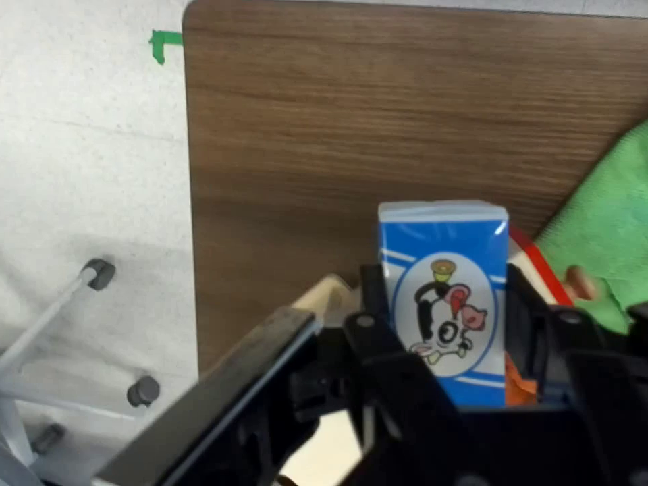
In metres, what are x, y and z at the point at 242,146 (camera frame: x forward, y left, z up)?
(0.323, 0.052, 0.062)

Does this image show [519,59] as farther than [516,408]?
Yes

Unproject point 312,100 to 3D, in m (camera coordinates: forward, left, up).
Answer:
(0.305, 0.006, 0.088)

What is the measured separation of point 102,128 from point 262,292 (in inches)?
33.60

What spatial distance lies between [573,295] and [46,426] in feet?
4.89

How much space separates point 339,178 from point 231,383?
23.0 cm

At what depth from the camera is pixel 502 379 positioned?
14.9 cm

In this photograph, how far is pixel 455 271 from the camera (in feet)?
0.48

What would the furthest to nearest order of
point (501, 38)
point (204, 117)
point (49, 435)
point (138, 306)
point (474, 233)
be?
point (49, 435)
point (138, 306)
point (204, 117)
point (501, 38)
point (474, 233)

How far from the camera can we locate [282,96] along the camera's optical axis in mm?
308

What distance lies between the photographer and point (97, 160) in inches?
42.57

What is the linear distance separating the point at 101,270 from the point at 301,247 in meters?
0.91

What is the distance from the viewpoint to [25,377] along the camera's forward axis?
52.56 inches

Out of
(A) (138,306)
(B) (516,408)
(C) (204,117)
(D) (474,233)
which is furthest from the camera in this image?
(A) (138,306)

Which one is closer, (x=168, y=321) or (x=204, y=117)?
(x=204, y=117)

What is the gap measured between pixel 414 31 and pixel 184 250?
921mm

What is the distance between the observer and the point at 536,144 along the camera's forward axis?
0.958 feet

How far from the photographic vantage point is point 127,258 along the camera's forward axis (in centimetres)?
114.9

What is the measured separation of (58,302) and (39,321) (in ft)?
0.18

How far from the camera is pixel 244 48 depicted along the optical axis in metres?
0.30

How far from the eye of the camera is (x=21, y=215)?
1157 mm

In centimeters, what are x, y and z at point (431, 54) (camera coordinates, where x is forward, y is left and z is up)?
(28.5, -6.3, 11.0)

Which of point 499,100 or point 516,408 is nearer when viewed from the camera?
point 516,408
